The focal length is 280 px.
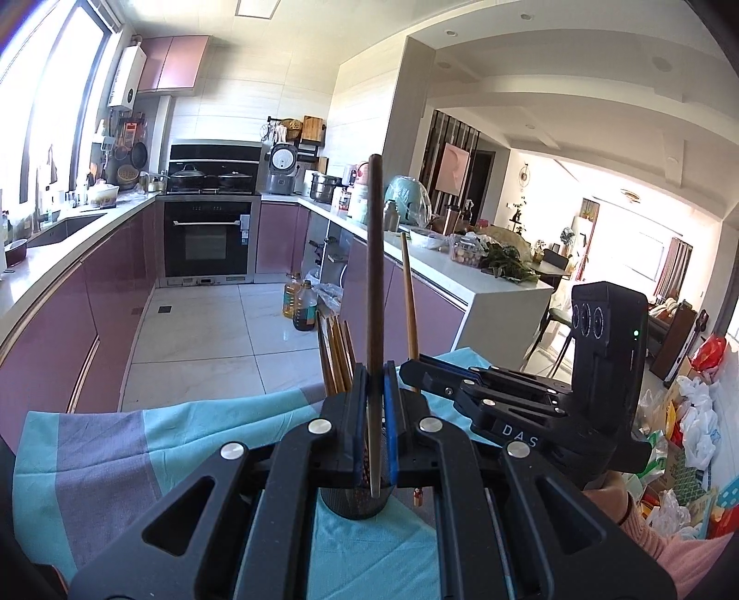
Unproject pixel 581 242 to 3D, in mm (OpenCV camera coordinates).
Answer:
(4381, -1194, 4703)

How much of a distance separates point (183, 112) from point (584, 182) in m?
6.38

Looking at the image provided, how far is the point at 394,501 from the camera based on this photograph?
0.911 ft

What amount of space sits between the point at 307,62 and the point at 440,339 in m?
2.84

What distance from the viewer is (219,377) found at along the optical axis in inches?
50.68

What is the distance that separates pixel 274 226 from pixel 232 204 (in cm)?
40.6

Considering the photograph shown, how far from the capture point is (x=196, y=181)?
1821mm

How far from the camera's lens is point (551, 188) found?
4.39 metres

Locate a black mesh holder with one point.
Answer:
[356,506]

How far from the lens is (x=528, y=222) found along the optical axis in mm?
4451

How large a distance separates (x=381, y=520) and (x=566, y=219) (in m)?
6.36

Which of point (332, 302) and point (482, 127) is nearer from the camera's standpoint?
point (332, 302)

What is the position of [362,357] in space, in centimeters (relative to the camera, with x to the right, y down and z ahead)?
(-5.4, 30.8, 148.0)

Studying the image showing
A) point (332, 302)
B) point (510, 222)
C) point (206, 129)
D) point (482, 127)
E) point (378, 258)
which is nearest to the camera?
point (378, 258)

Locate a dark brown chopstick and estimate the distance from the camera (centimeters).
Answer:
[374, 277], 11.2 centimeters

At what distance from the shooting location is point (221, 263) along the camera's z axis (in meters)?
2.11

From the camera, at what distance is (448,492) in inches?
2.06

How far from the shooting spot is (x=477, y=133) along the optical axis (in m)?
3.48

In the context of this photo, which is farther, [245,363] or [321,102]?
[321,102]
